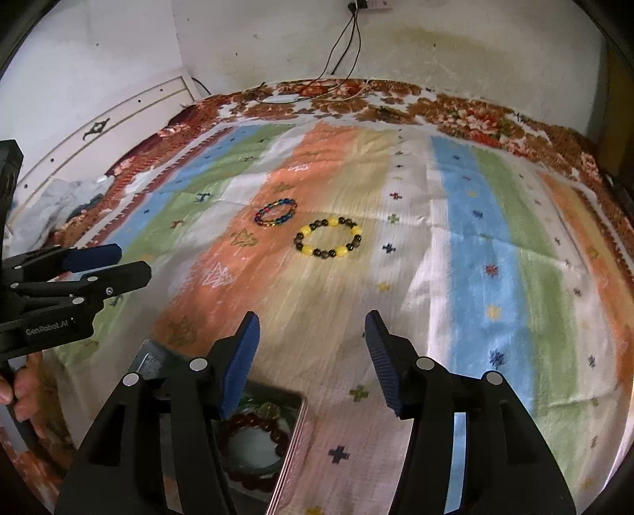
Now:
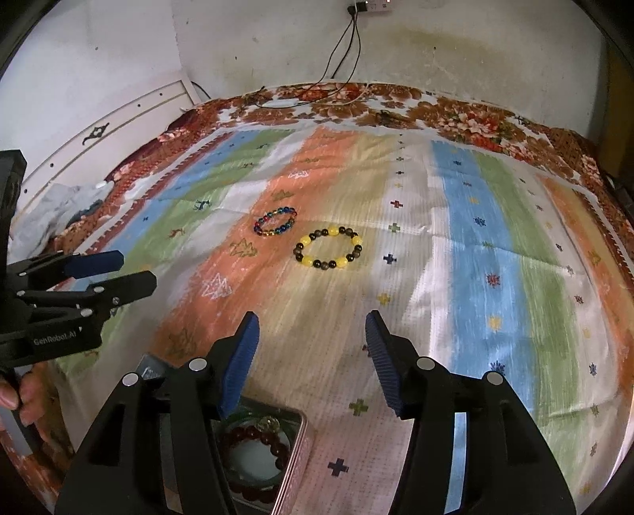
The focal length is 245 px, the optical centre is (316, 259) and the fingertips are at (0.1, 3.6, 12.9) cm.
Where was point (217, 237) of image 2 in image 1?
[218, 228]
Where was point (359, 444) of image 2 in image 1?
[360, 431]
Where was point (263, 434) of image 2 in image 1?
[263, 421]
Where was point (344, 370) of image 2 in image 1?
[344, 356]
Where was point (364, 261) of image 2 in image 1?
[363, 250]
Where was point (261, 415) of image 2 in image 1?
[261, 401]
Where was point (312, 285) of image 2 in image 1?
[312, 274]
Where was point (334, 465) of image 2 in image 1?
[335, 452]
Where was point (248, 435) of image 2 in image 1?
[248, 422]
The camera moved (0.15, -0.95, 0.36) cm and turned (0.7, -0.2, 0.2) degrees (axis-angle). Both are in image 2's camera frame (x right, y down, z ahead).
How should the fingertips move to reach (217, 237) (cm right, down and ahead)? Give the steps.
Same point in image 1: (218, 228)
Lens distortion: small
Without the rotation = (218, 228) rotated by (-0.7, 0.2, -0.2) degrees = (219, 231)
Disparity in y = 231 - 237 = -6 px, too small to triangulate
Depth by eye ≈ 34.2 cm
Right of the camera ≈ -14.7 cm
Down from the camera ≈ -3.3 cm
From the fingertips = (right, down, depth) - fingertips = (-14.7, -3.3, 34.2) - (0.1, 3.6, 12.9) = (-14.8, -6.9, 21.3) cm
Between the fingers? no
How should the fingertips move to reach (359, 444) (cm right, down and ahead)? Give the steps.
Same point in image 1: (360, 431)
Lens distortion: too large to triangulate
Depth by eye ≈ 15.0 cm
Right of the camera ≈ 3.5 cm
Down from the camera ≈ 14.7 cm
From the fingertips = (right, down, depth) - fingertips = (3.5, 14.7, 15.0) - (0.1, 3.6, 12.9) = (3.4, 11.1, 2.1) cm
Between the fingers? no
